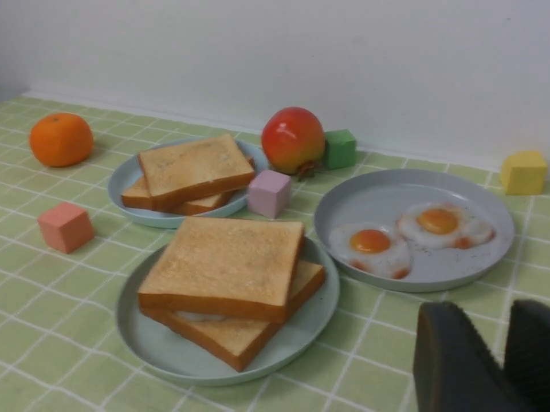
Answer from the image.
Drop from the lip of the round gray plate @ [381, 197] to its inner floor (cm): 1.5
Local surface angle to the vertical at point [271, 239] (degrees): 88
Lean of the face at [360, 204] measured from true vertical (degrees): 86
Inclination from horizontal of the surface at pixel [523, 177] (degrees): 88
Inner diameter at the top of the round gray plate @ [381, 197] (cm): 18.0
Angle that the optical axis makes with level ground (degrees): 33
